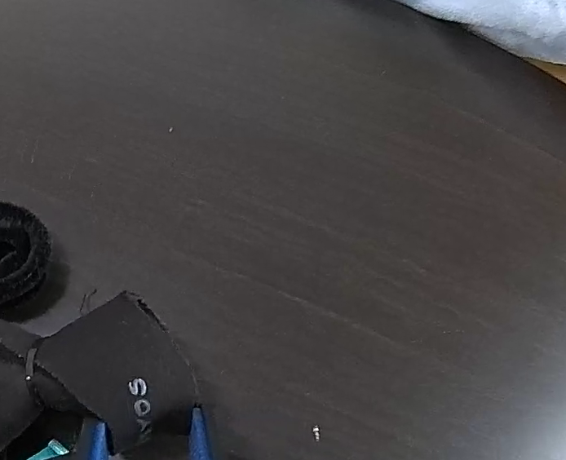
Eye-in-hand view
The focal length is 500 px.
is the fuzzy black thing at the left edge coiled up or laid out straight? it's coiled up into a roll.
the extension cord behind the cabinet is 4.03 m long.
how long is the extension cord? 4.03 m
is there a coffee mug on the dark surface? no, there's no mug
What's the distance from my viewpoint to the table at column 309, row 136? 21.1 centimetres from the camera.
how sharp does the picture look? a bit soft and grainy
